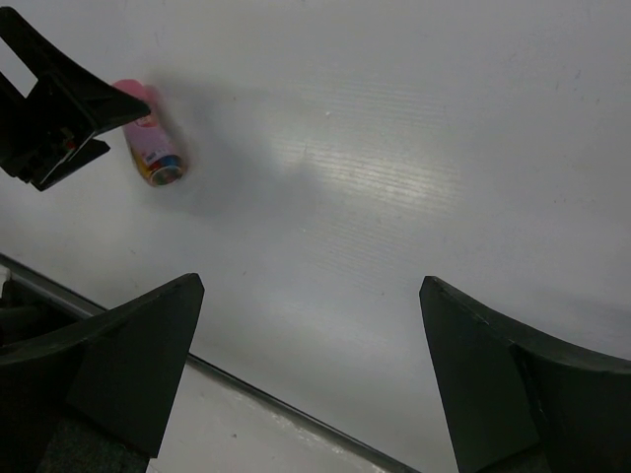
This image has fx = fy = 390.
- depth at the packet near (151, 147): 39 centimeters
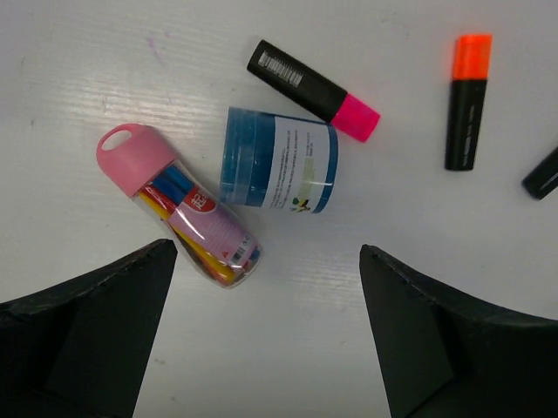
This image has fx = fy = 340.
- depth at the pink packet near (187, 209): 23 centimeters
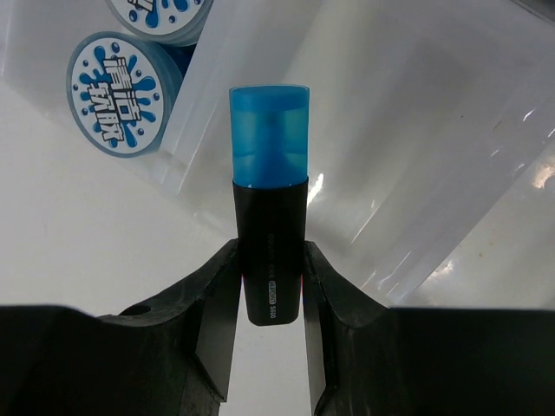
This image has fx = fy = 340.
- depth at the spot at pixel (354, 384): 6 centimeters
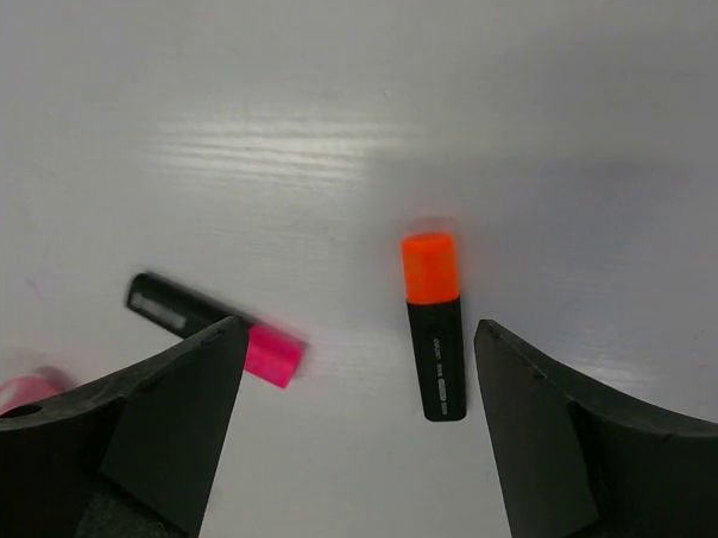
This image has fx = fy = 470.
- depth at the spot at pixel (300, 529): 31 centimeters
